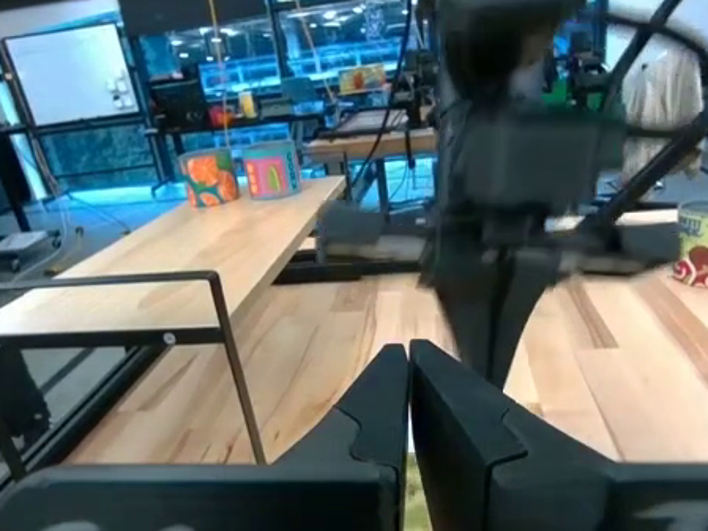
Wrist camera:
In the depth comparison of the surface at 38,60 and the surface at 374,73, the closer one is the surface at 374,73.
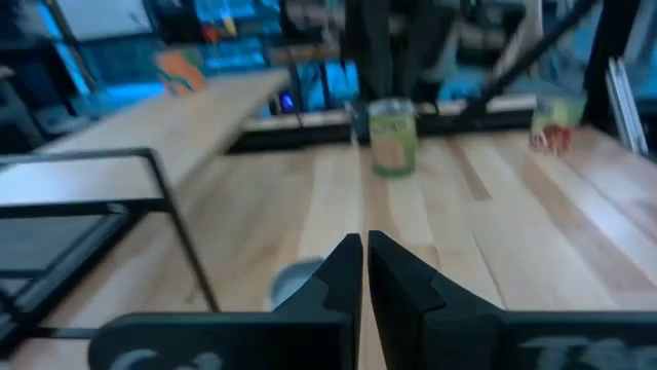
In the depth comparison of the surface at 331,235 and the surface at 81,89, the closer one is the surface at 331,235.
